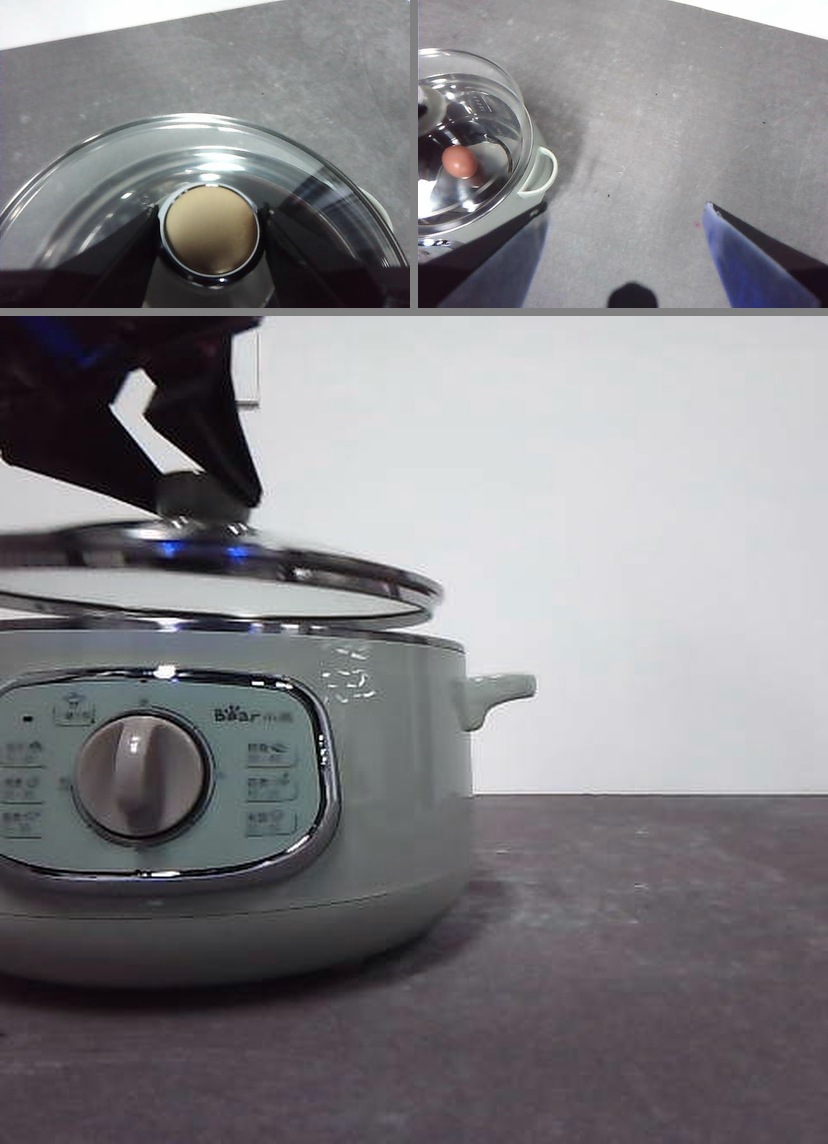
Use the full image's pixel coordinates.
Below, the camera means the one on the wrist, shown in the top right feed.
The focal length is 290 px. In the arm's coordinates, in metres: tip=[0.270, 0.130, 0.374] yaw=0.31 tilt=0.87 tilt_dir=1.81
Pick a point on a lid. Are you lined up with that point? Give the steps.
Lid: at (475, 128)
Spot straight below the gripper: (606, 280)
Error right in the picture ≈ -0.228 m
Error up in the picture ≈ 0.226 m
Picture right, in the arm's axes = (cos(yaw), sin(yaw)) = (cos(0.31), sin(0.31)) = (0.952, 0.305)
Picture up, in the arm's axes = (-sin(yaw), cos(yaw)) = (-0.305, 0.952)
Move = error right × picture right + error up × picture up = -0.228 × (0.952, 0.305) + 0.226 × (-0.305, 0.952) = (-0.286, 0.146) m
New position = tip + move = (0.270, 0.130) + (-0.286, 0.146) = (-0.016, 0.276) m
Distance to move = √((-0.286)² + 0.146²) = 0.321 m
Lined up (within 0.02 m)? 0.321 ≥ 0.02, so no
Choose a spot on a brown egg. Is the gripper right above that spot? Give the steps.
Brown egg: at (459, 161)
Spot straight below the gripper: (606, 280)
Error right in the picture ≈ -0.216 m
Error up in the picture ≈ 0.146 m
Picture right, in the arm's axes = (cos(yaw), sin(yaw)) = (cos(0.31), sin(0.31)) = (0.952, 0.305)
Picture up, in the arm's axes = (-sin(yaw), cos(yaw)) = (-0.305, 0.952)
Move = error right × picture right + error up × picture up = -0.216 × (0.952, 0.305) + 0.146 × (-0.305, 0.952) = (-0.250, 0.073) m
New position = tip + move = (0.270, 0.130) + (-0.250, 0.073) = (0.020, 0.203) m
Distance to move = √((-0.250)² + 0.073²) = 0.260 m
Lined up (within 0.02 m)? 0.260 ≥ 0.02, so no
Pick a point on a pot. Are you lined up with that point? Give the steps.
Pot: at (527, 186)
Spot straight below the gripper: (606, 280)
Error right in the picture ≈ -0.110 m
Error up in the picture ≈ 0.101 m
Picture right, in the arm's axes = (cos(yaw), sin(yaw)) = (cos(0.31), sin(0.31)) = (0.952, 0.305)
Picture up, in the arm's axes = (-sin(yaw), cos(yaw)) = (-0.305, 0.952)
Move = error right × picture right + error up × picture up = -0.110 × (0.952, 0.305) + 0.101 × (-0.305, 0.952) = (-0.136, 0.063) m
New position = tip + move = (0.270, 0.130) + (-0.136, 0.063) = (0.134, 0.193) m
Distance to move = √((-0.136)² + 0.063²) = 0.150 m
Lined up (within 0.02 m)? 0.150 ≥ 0.02, so no
